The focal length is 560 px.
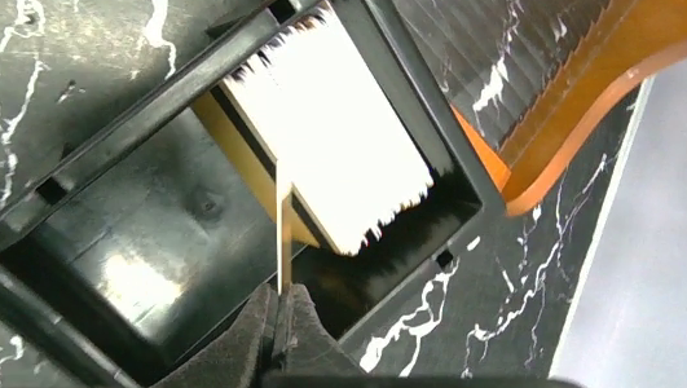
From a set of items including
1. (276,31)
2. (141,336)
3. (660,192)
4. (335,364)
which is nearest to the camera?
(335,364)

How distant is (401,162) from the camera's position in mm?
231

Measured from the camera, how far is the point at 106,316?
0.801ft

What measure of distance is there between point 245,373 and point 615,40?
0.989ft

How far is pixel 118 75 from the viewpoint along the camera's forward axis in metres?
0.23

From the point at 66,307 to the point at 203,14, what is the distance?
0.14m

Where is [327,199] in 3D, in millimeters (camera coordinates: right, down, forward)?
(-6, 2, 221)

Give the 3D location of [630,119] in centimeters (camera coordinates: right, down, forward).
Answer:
(18.1, -4.7, 36.9)

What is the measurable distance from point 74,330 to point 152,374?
0.05 meters

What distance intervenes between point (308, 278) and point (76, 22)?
141 mm

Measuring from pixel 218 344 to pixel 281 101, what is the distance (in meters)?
0.12

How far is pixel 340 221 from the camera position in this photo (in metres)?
0.23

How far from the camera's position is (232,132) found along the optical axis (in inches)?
9.20

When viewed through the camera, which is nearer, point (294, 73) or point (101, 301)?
point (294, 73)

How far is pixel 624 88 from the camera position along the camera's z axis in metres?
0.29

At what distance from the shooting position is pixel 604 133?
35.8 centimetres

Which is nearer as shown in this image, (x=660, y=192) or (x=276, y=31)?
(x=276, y=31)

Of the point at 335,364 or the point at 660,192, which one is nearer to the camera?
the point at 335,364

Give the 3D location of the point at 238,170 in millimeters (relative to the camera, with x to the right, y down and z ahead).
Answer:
(-48, -11, 257)

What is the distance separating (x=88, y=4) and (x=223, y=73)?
0.297 ft

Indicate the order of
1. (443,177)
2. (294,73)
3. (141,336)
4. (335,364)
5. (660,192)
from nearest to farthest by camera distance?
(335,364)
(294,73)
(443,177)
(141,336)
(660,192)

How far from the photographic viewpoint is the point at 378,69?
0.21 metres

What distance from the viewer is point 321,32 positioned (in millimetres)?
206
